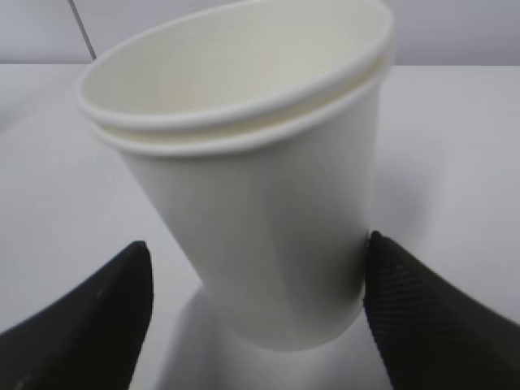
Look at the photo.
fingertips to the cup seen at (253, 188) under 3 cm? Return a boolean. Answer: false
